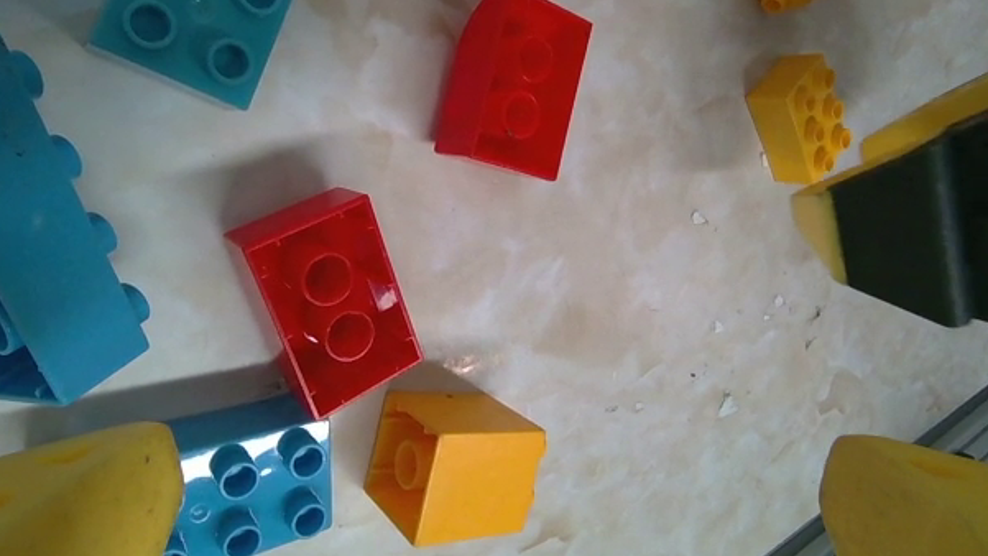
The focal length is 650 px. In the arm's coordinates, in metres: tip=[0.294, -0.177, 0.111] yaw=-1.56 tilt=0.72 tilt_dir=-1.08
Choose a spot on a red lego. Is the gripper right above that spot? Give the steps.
Red lego: at (316, 257)
Going straight down, the gripper lands at: (304, 330)
Gap right in the picture ~ 0.002 m
Gap up in the picture ~ 0.018 m
Picture right, in the arm's axes = (cos(yaw), sin(yaw)) = (cos(-1.56), sin(-1.56)) = (0.011, -1.000)
Picture up, in the arm's axes = (-sin(yaw), cos(yaw)) = (1.000, 0.011)
Move = gap right * picture right + gap up * picture up = 0.002 * (0.011, -1.000) + 0.018 * (1.000, 0.011) = (0.018, -0.002) m
Goal = tip + move = (0.294, -0.177) + (0.018, -0.002) = (0.312, -0.179) m
Distance to move = sqrt(0.018**2 + (-0.002)**2) = 0.018 m
Lined up (within 0.02 m)? 0.018 < 0.02, so yes
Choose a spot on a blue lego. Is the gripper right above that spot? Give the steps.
Blue lego: at (196, 7)
Going straight down, the gripper lands at: (304, 330)
Gap right in the picture ~ -0.021 m
Gap up in the picture ~ 0.072 m
Picture right, in the arm's axes = (cos(yaw), sin(yaw)) = (cos(-1.56), sin(-1.56)) = (0.011, -1.000)
Picture up, in the arm's axes = (-sin(yaw), cos(yaw)) = (1.000, 0.011)
Move = gap right * picture right + gap up * picture up = -0.021 * (0.011, -1.000) + 0.072 * (1.000, 0.011) = (0.072, 0.022) m
Goal = tip + move = (0.294, -0.177) + (0.072, 0.022) = (0.366, -0.155) m
Distance to move = sqrt(0.072**2 + 0.022**2) = 0.075 m
Lined up (within 0.02 m)? 0.075 >= 0.02, so no
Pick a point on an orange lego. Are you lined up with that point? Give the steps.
Orange lego: at (454, 459)
Going straight down, the gripper lands at: (304, 330)
Gap right in the picture ~ 0.035 m
Gap up in the picture ~ -0.039 m
Picture right, in the arm's axes = (cos(yaw), sin(yaw)) = (cos(-1.56), sin(-1.56)) = (0.011, -1.000)
Picture up, in the arm's axes = (-sin(yaw), cos(yaw)) = (1.000, 0.011)
Move = gap right * picture right + gap up * picture up = 0.035 * (0.011, -1.000) + (-0.039) * (1.000, 0.011) = (-0.039, -0.035) m
Goal = tip + move = (0.294, -0.177) + (-0.039, -0.035) = (0.255, -0.212) m
Distance to move = sqrt((-0.039)**2 + (-0.035)**2) = 0.052 m
Lined up (within 0.02 m)? 0.052 >= 0.02, so no
